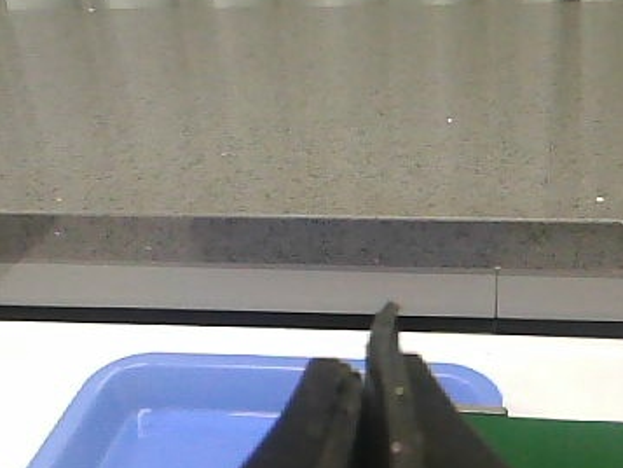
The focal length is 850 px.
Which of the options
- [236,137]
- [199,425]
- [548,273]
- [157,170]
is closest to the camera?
[199,425]

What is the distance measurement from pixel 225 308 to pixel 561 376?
0.25 m

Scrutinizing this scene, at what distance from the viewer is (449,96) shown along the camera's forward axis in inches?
31.37

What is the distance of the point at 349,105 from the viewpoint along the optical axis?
2.603 ft

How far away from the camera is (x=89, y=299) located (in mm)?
671

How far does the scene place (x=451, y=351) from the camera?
60.7cm

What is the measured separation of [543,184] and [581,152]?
2.73 inches

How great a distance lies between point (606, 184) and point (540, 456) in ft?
0.88

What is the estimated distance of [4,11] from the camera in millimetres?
1204

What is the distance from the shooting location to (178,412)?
0.56m

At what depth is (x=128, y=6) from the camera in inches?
45.63

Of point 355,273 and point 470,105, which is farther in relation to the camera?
point 470,105

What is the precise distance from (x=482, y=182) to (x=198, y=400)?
25.6 cm

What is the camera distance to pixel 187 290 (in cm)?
65.3

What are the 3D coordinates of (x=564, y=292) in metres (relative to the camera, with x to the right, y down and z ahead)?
(0.180, 0.042, 0.601)

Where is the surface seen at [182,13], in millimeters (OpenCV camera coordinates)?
(-170, -292, 1141)

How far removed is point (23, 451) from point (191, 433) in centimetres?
10.1

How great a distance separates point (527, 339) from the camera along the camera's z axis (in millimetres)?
612

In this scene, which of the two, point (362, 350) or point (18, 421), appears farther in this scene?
point (362, 350)

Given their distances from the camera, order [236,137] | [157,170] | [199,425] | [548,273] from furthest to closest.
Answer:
1. [236,137]
2. [157,170]
3. [548,273]
4. [199,425]

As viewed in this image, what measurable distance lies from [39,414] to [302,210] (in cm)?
21.9

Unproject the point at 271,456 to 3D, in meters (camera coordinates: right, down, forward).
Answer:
(-0.004, 0.023, 0.090)
